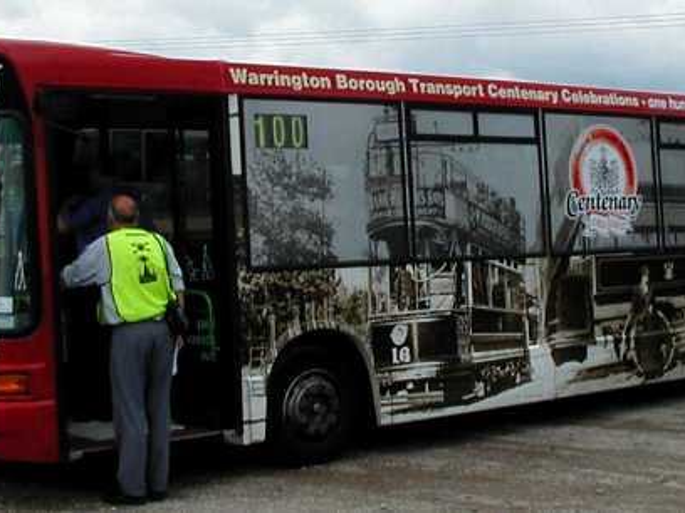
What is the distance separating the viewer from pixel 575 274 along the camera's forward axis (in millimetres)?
10592

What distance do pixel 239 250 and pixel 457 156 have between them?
2.22 m

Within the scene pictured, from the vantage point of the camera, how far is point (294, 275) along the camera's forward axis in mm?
8679

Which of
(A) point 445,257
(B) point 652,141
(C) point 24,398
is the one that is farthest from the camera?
(B) point 652,141

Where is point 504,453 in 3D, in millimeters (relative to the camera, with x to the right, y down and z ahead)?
(1196, 1457, 9443)

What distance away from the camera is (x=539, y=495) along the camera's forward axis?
7883mm

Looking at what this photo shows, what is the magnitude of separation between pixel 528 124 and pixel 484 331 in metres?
1.79

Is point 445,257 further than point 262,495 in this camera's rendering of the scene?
Yes

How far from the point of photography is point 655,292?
1130cm

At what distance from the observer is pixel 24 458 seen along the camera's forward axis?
7.49 meters

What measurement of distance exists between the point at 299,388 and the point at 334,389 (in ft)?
1.07

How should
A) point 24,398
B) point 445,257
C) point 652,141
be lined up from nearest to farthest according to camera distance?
point 24,398 → point 445,257 → point 652,141

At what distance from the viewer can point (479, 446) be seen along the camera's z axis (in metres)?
9.79

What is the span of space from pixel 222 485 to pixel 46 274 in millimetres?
1887

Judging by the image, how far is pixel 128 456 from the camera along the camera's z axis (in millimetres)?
7697

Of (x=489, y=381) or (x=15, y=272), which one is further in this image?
(x=489, y=381)

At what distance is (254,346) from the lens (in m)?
8.44

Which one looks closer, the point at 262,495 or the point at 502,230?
the point at 262,495

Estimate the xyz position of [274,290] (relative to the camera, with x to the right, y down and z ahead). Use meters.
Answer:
(-0.45, 0.23, 8.56)

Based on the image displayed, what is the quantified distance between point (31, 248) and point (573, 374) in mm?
4910

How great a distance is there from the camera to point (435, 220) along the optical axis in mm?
9600

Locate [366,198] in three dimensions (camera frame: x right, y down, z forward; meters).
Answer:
(0.17, -0.41, 9.18)

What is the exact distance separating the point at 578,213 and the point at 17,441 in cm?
521
